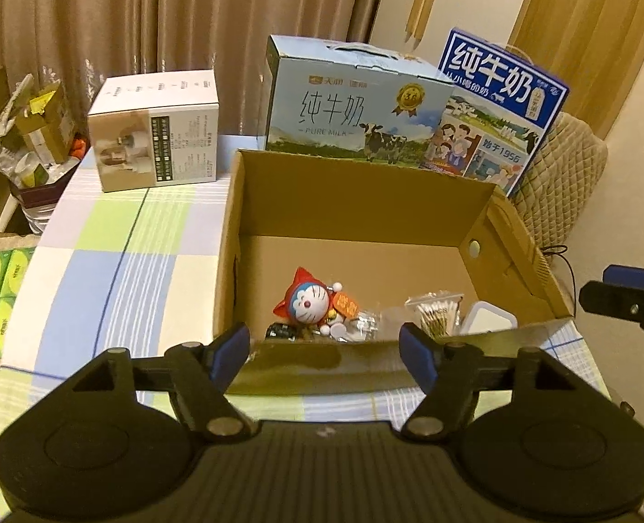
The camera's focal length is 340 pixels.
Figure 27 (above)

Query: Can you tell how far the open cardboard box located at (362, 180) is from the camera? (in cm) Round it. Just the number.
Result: 37
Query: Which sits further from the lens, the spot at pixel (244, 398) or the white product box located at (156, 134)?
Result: white product box located at (156, 134)
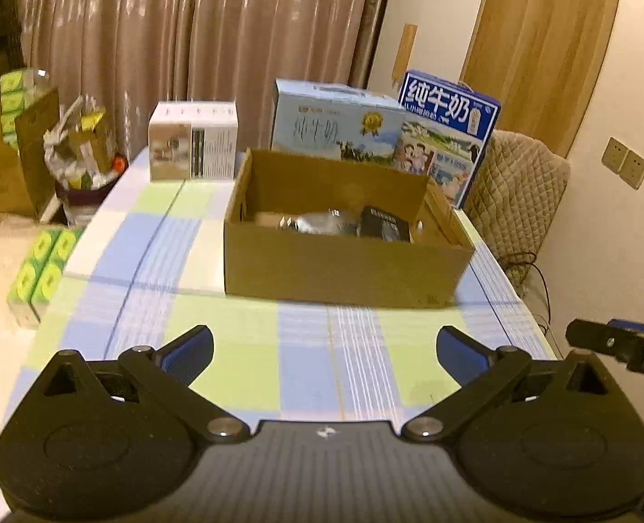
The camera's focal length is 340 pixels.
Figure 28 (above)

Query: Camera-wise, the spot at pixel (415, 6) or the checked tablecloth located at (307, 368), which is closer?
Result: checked tablecloth located at (307, 368)
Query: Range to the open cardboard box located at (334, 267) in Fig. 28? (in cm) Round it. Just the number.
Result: 43
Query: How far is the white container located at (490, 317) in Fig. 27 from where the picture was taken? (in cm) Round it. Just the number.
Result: 35
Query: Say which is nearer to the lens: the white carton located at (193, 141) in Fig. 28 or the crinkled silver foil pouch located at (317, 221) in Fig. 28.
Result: crinkled silver foil pouch
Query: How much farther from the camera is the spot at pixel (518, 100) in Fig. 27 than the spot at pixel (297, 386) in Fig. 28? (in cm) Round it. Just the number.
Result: 7
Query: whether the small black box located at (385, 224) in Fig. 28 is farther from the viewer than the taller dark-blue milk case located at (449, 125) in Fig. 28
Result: nope
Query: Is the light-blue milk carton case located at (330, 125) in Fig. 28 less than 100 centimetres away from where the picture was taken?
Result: yep
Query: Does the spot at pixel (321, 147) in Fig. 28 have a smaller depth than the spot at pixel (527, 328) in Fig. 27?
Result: nope
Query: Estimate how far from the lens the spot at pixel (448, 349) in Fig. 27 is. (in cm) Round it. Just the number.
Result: 10
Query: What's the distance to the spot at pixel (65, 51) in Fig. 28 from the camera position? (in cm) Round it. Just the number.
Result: 103
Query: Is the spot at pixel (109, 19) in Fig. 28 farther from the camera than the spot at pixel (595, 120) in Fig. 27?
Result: yep
